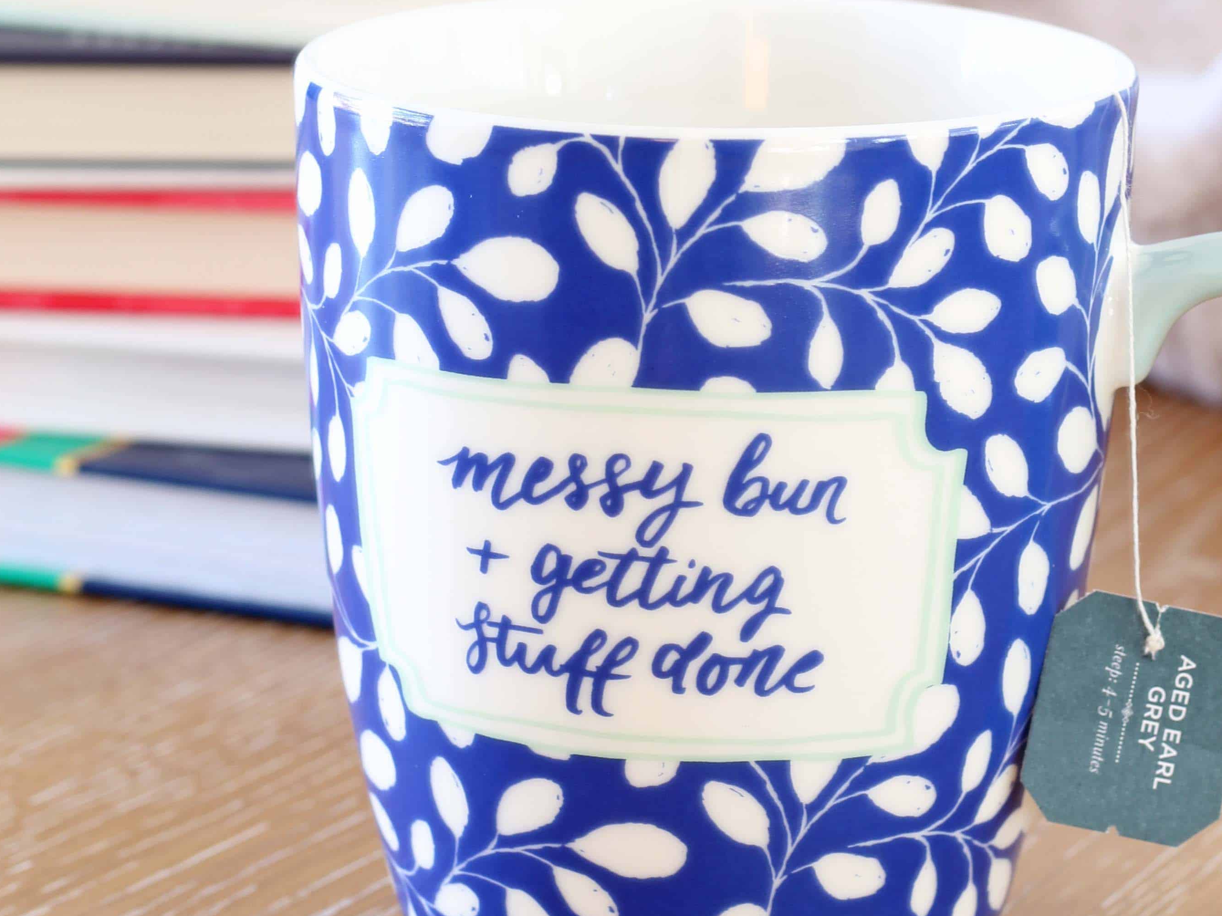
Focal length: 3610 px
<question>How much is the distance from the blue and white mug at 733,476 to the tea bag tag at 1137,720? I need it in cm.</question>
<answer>6.9 centimetres</answer>
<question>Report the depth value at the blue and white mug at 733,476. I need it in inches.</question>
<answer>16.4 inches</answer>
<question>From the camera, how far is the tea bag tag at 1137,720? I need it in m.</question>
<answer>0.448 metres</answer>
